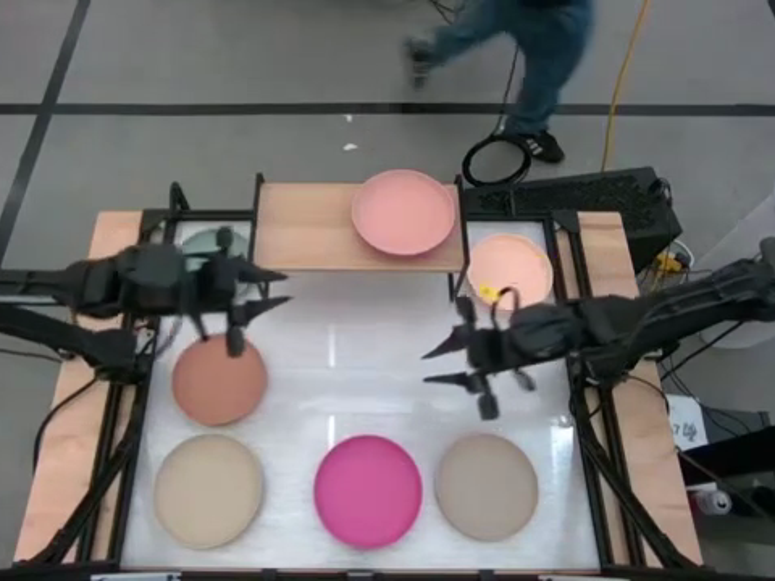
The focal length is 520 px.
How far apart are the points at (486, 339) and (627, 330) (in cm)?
18.1
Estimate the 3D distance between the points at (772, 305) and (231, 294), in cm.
71.1
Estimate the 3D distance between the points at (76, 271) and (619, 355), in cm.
85.6
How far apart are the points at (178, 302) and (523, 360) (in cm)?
47.8
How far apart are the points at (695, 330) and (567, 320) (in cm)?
31.1
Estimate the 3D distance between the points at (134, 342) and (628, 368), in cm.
88.0
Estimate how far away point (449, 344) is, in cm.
75.4
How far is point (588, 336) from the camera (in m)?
0.680
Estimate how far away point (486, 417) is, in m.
0.696
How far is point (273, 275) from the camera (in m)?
0.744
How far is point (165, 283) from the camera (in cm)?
61.2
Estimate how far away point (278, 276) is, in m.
0.746
